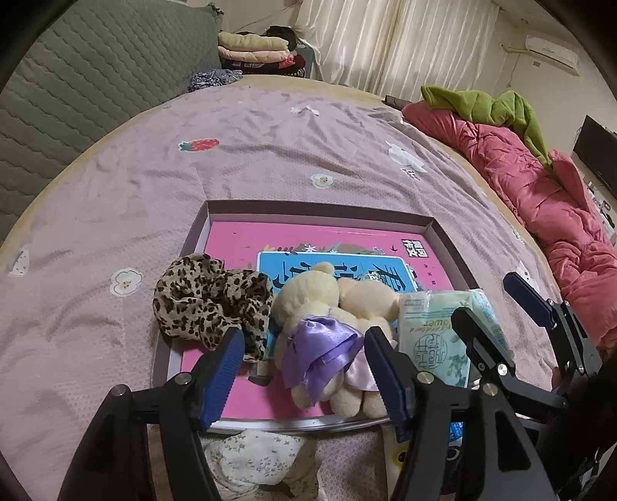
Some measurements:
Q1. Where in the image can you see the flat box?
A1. x=436, y=229

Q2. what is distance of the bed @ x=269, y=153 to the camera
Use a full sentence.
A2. The bed @ x=269, y=153 appears at a camera distance of 372 mm.

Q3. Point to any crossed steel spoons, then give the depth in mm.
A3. I'd need a view that shows the crossed steel spoons, and this one doesn't.

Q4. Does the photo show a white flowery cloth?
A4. yes

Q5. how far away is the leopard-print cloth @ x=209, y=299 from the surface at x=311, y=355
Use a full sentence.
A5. The surface at x=311, y=355 and the leopard-print cloth @ x=209, y=299 are 94 mm apart.

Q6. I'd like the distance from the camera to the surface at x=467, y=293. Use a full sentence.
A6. The surface at x=467, y=293 has a depth from the camera of 143 mm.

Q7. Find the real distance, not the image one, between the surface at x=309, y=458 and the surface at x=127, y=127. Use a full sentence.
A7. The distance of the surface at x=309, y=458 from the surface at x=127, y=127 is about 764 mm.

